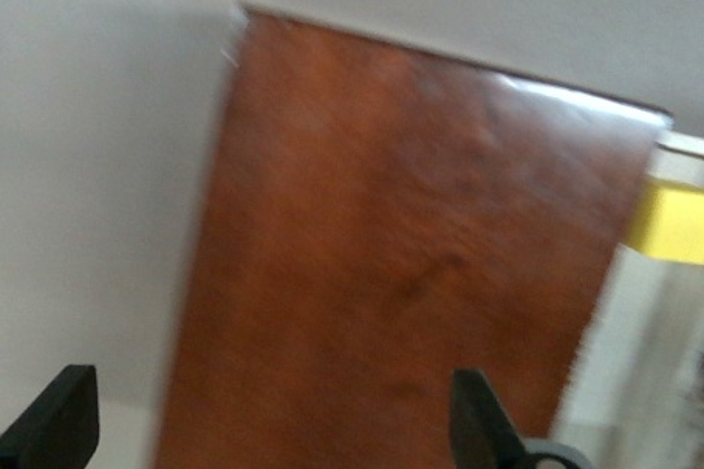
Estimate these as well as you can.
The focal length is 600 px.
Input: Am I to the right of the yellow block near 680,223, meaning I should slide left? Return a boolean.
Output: false
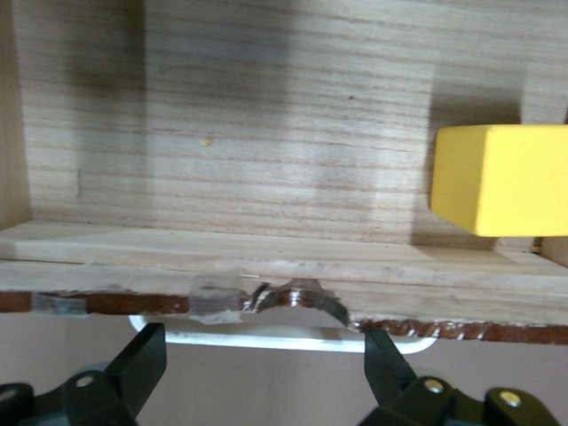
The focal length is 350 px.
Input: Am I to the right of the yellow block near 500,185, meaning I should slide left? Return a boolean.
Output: false
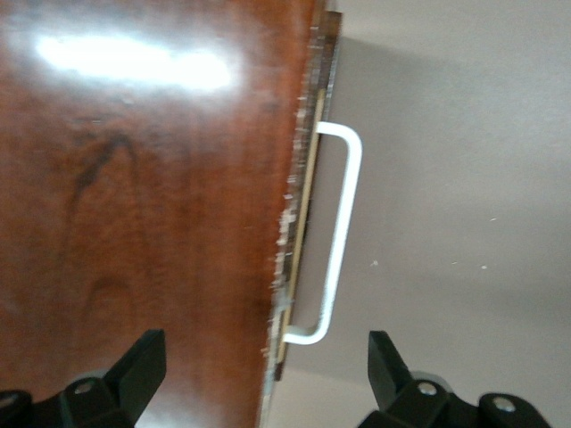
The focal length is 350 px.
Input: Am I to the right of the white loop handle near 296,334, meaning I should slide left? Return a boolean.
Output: false
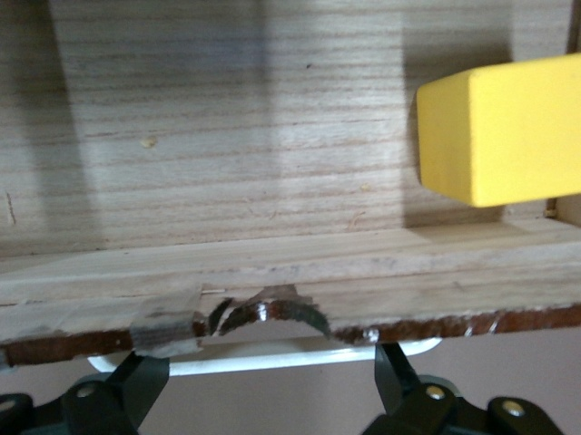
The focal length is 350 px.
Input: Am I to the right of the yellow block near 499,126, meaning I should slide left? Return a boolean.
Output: false
